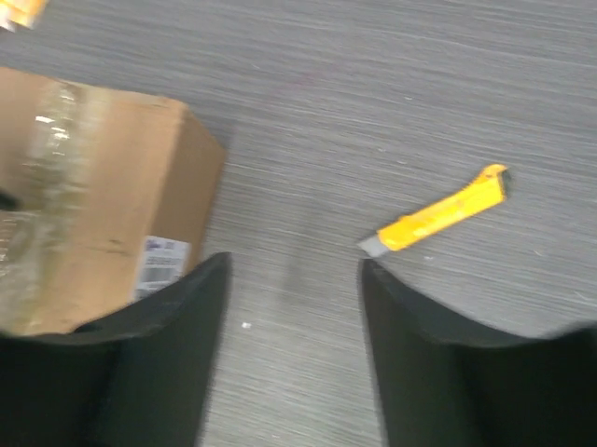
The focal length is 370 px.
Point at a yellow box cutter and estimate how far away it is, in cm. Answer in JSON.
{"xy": [488, 190], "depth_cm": 32.0}
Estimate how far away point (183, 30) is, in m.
0.386
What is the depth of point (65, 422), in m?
0.048
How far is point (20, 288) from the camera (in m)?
0.250
